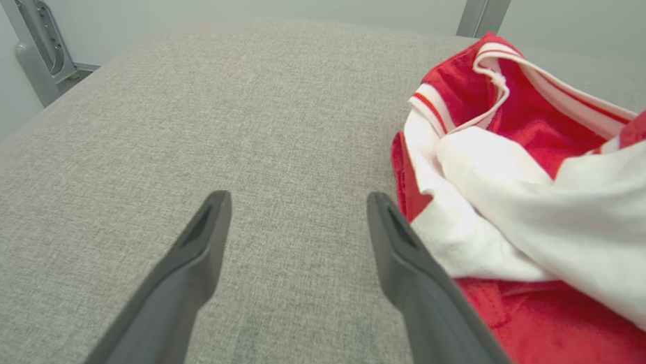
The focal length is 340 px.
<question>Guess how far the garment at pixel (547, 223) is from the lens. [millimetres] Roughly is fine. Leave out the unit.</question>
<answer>137</answer>
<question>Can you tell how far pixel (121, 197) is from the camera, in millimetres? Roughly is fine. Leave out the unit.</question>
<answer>185</answer>
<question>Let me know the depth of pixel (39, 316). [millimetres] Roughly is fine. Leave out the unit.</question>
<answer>139</answer>
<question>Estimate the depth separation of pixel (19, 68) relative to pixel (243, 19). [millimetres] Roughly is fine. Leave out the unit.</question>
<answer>192</answer>
